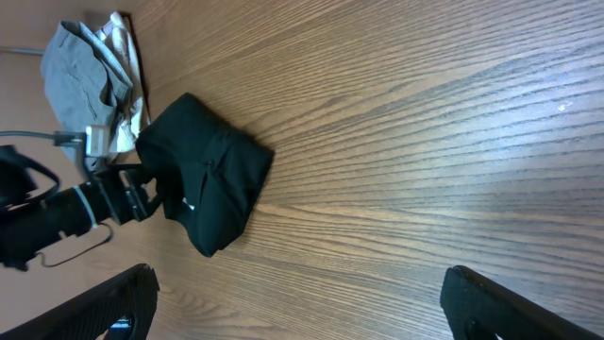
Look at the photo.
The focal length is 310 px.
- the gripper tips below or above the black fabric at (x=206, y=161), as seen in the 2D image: below
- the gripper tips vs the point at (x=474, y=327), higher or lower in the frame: higher
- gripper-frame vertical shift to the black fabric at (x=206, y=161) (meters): down 0.09
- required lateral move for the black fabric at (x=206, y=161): left
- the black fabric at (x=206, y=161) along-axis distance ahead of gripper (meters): 0.30
